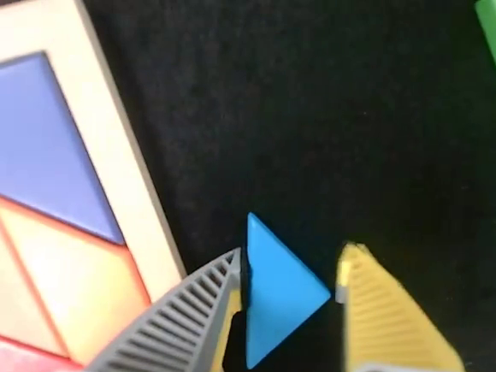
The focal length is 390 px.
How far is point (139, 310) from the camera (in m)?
0.109
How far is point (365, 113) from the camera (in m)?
0.109
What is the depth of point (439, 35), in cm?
10.7
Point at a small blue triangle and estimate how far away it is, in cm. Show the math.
Pixel: (287, 292)
Opposite edges: (250, 290), (328, 291)
Apparent size = sqrt((328 - 250)^2 + (291 - 290)^2) = 78 px
Actual size ≈ 2.3 cm
Distance = focal length * actual size / apparent size = 390 * 2.3 / 78 = 11.5 cm
